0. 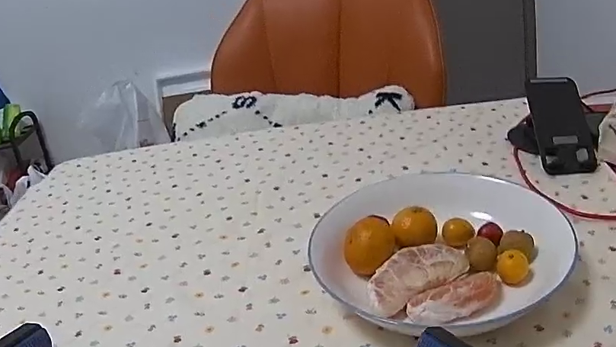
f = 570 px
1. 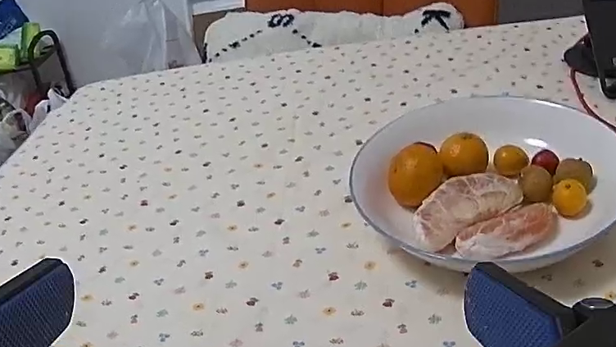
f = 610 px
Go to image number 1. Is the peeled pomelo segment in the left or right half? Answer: Right
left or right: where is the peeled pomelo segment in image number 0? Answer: Right
